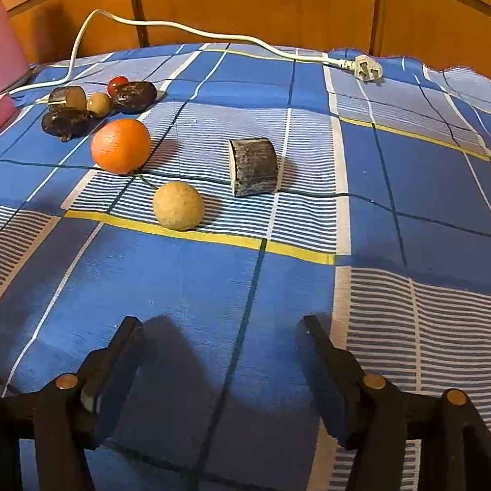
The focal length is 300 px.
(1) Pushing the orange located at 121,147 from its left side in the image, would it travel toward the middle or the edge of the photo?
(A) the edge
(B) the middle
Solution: (B) the middle
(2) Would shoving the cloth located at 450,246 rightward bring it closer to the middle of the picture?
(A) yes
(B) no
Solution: (B) no
